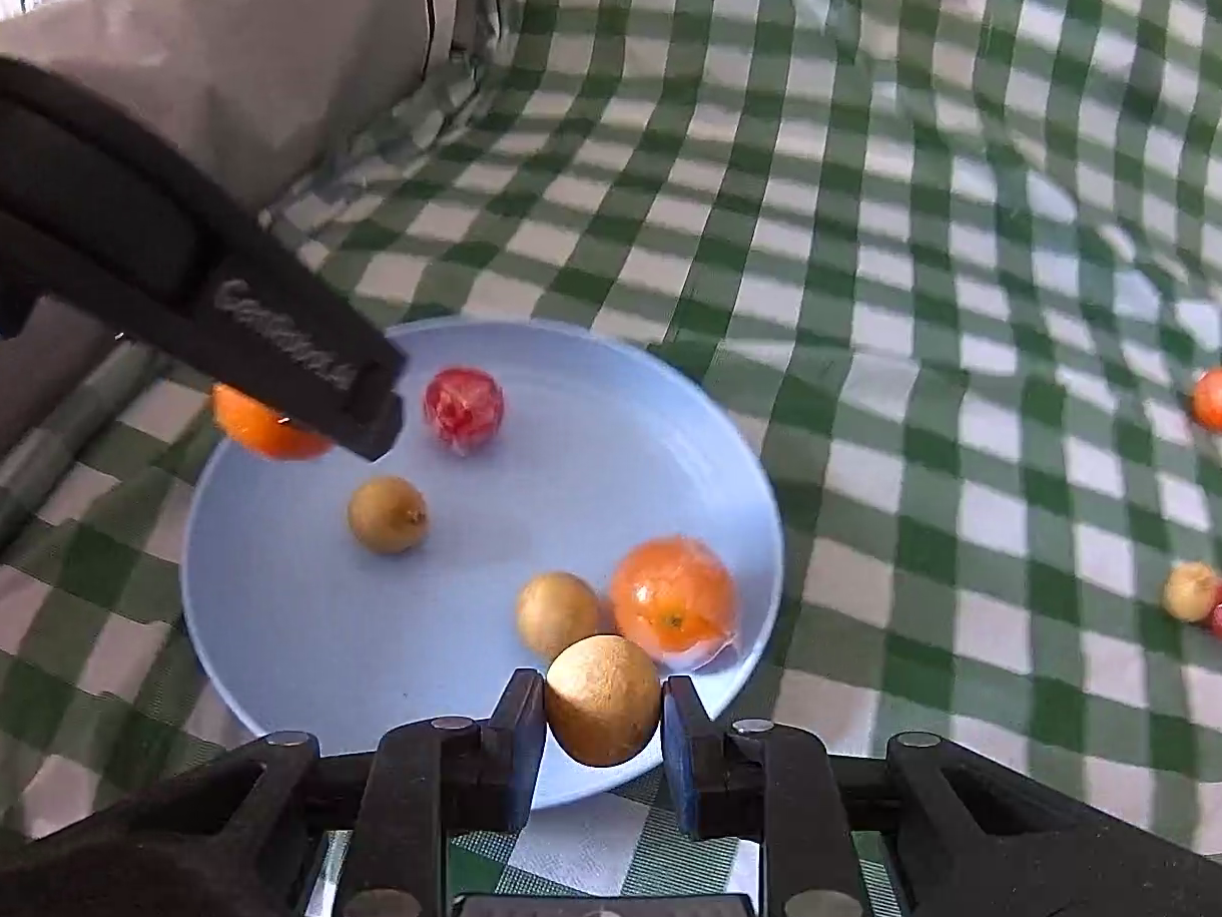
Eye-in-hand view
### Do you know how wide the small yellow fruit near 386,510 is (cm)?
2.6 cm

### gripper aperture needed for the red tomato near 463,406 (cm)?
2.9 cm

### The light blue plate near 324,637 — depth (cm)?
22.8 cm

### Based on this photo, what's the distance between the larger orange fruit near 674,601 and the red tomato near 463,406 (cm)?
11.0 cm

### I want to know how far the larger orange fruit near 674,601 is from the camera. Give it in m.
0.217 m

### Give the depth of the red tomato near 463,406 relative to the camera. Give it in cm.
26.9 cm

